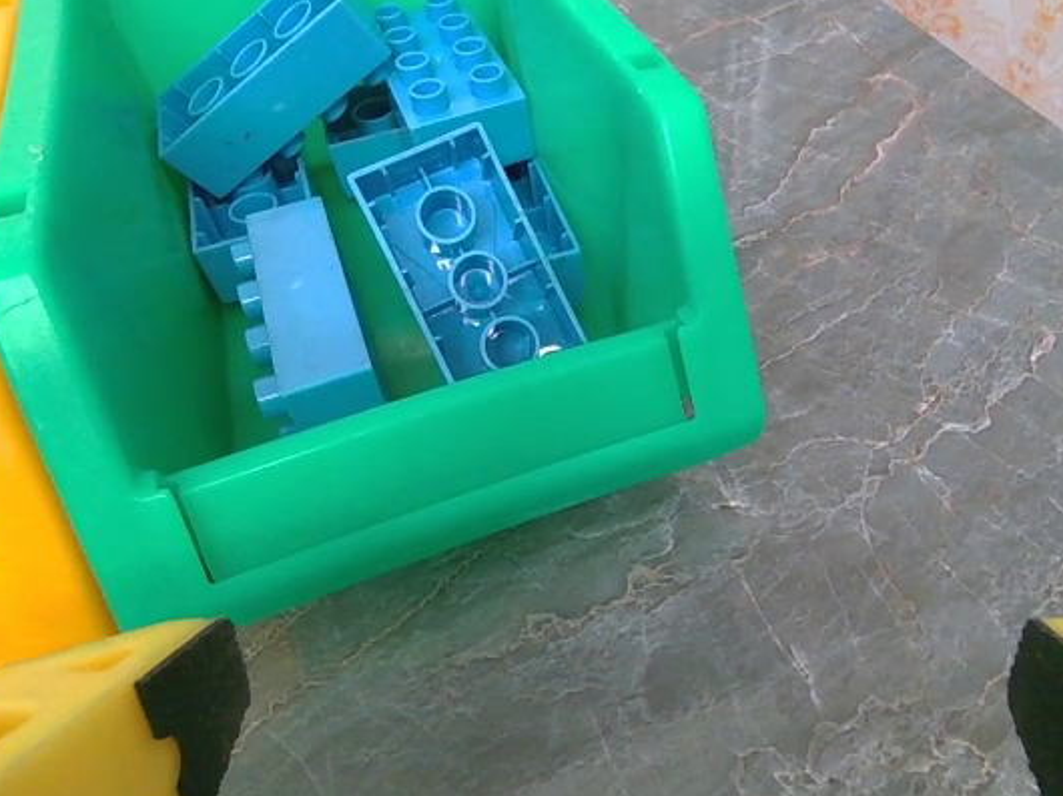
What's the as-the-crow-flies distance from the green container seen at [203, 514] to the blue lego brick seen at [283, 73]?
0.12 m
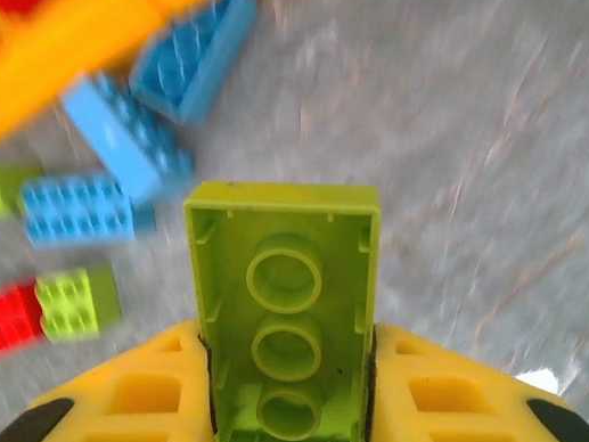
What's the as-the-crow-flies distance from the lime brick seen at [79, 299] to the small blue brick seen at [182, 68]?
0.13 m
